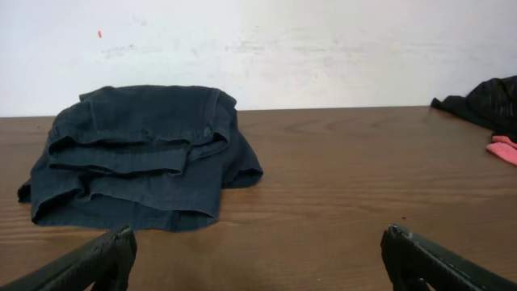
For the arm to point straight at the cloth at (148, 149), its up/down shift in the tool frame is 92 millimetres down.
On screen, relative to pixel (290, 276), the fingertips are higher.
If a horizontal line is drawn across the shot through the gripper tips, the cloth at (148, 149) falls above it.
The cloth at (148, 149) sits 314 millimetres from the gripper's fingertips.
